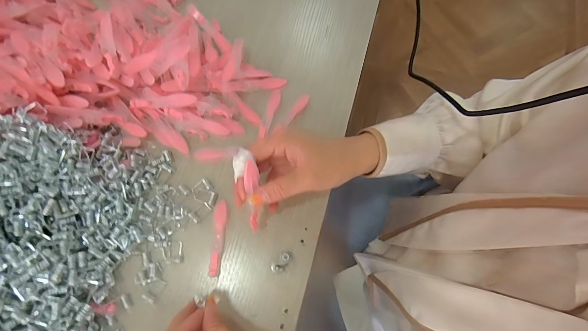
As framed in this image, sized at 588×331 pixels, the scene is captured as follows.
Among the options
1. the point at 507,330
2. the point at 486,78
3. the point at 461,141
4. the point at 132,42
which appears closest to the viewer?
the point at 507,330

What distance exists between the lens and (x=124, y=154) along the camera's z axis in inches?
13.01

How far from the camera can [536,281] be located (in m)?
0.185

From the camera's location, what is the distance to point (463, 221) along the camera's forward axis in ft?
0.834

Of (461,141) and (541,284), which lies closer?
(541,284)

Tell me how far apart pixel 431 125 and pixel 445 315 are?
0.187 metres

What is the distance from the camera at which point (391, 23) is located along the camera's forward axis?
1208mm

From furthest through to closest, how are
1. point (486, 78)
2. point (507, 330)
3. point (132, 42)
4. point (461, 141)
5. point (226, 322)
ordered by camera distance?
point (486, 78), point (132, 42), point (461, 141), point (226, 322), point (507, 330)

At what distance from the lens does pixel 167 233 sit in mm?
310

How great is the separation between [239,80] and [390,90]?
0.941m

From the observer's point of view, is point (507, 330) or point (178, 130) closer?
point (507, 330)

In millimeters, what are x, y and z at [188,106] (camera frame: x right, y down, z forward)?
(-123, -69, 337)

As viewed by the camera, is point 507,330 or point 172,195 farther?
point 172,195

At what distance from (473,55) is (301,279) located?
1.276m

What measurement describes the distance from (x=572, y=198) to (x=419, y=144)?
0.144 meters

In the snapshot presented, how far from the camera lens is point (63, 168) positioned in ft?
0.962

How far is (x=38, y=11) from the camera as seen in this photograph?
0.377m

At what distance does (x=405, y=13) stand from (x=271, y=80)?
3.537ft

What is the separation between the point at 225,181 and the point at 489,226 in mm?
253

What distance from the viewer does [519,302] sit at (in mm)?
176

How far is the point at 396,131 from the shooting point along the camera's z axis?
11.77 inches

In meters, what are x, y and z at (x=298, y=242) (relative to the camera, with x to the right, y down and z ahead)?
(0.005, 0.082, 0.308)

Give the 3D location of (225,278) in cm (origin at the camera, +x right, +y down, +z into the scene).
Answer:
(-7.1, 11.6, 29.9)
